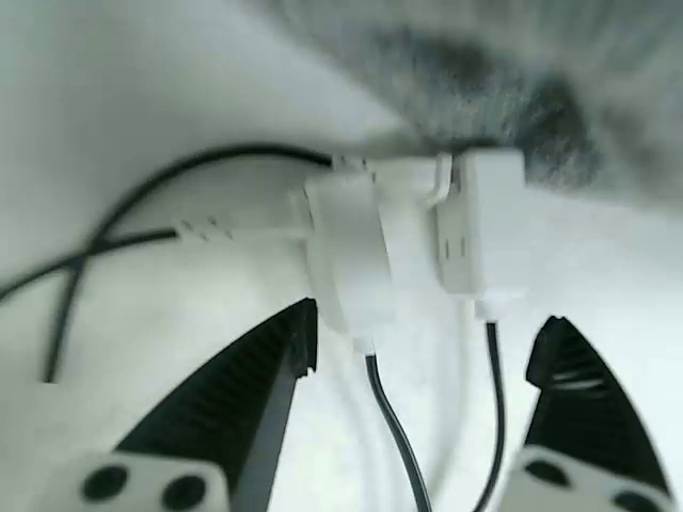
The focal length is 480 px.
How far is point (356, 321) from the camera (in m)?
0.16
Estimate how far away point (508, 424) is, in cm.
19.7
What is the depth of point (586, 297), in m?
0.21
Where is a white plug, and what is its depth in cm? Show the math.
Pixel: (482, 218)
Edges: (479, 149), (485, 319)
Span in the image = √((485 − 479)² + (319 − 149)²) = 170 px
Real span ≈ 6.3 cm
Distance = focal length × real span / span in the image = 480 × 6.3 / 170 = 17.8 cm
